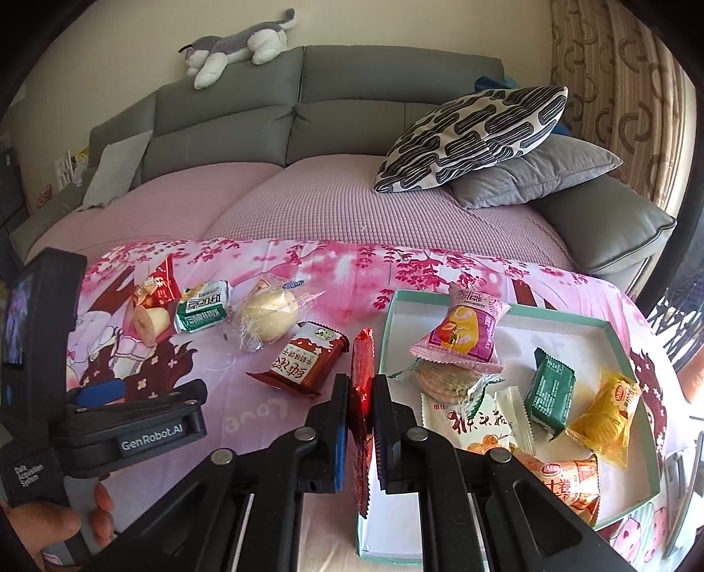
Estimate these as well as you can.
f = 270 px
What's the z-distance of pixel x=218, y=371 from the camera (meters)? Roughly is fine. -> 0.23 meters
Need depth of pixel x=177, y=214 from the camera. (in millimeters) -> 529 millimeters
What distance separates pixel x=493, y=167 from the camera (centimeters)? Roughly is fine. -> 42 centimeters
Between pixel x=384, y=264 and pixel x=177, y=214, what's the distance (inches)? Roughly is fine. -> 21 inches
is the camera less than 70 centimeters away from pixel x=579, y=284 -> yes
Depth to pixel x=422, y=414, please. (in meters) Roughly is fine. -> 0.19 meters
